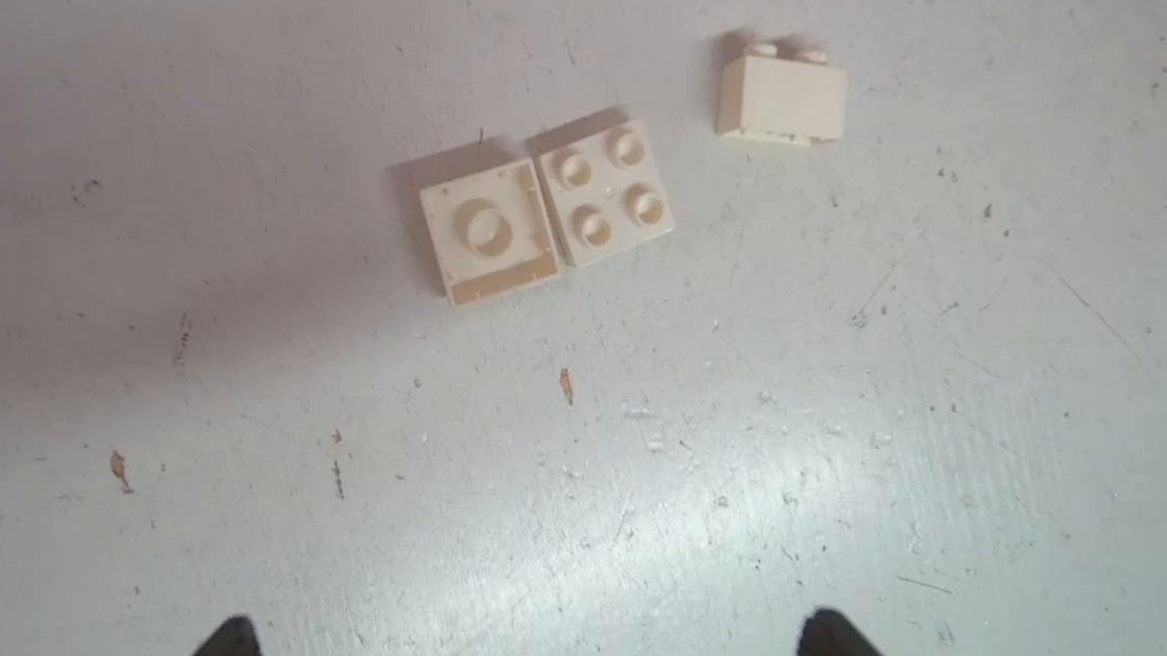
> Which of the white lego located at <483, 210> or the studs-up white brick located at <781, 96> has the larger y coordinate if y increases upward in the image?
the studs-up white brick
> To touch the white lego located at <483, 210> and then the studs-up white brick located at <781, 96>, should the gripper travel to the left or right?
right
